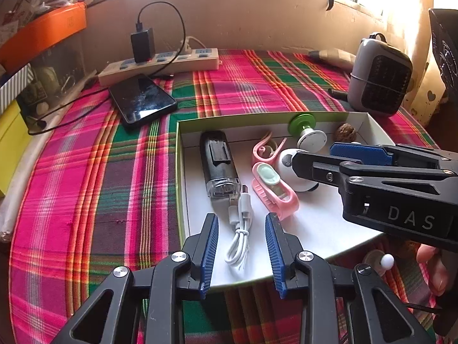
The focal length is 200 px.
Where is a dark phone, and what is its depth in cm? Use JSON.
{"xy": [141, 100], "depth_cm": 24.4}
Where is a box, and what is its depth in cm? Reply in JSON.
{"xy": [320, 226], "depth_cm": 15.3}
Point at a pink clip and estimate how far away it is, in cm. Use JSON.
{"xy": [284, 204], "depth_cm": 14.3}
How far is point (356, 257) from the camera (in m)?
0.14
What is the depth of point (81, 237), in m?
0.13
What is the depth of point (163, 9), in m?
0.34
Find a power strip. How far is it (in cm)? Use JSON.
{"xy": [205, 58], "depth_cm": 32.0}
